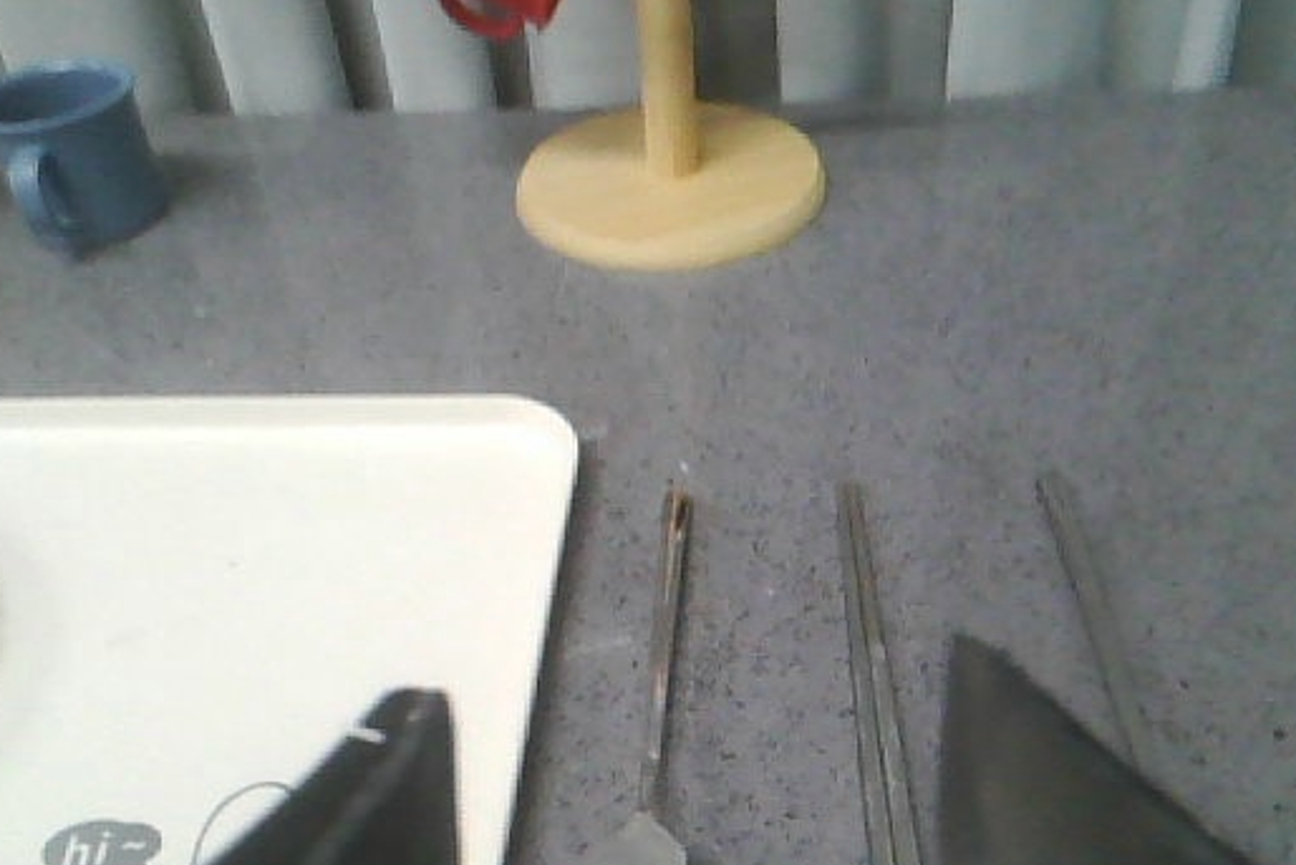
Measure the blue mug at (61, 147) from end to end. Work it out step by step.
Physical size ≈ 9.3 cm
Opposite edges: (36, 63), (92, 246)
Size in the image = √((92 - 36)² + (246 - 63)²) = 191 px
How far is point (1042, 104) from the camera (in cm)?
64.5
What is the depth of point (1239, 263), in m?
0.522
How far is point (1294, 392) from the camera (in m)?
0.456
